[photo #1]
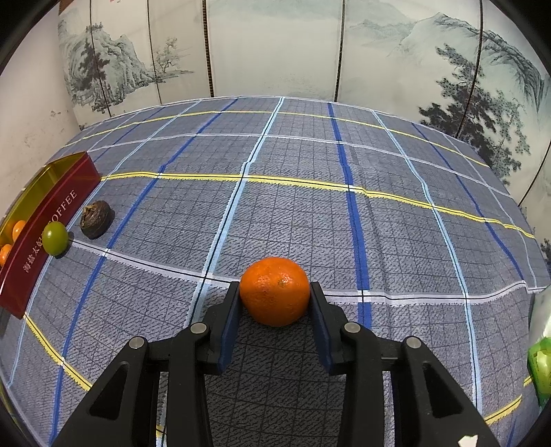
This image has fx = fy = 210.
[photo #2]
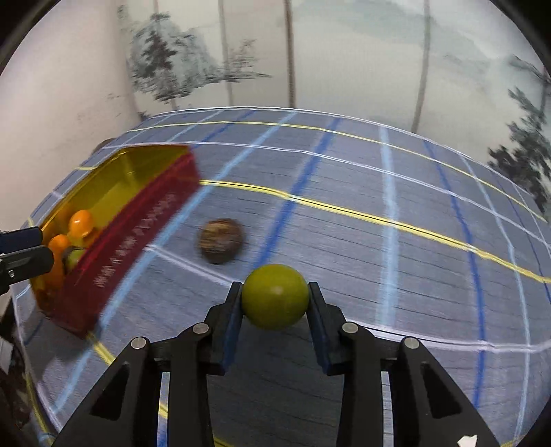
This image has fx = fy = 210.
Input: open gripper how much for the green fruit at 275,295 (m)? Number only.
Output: 0.034
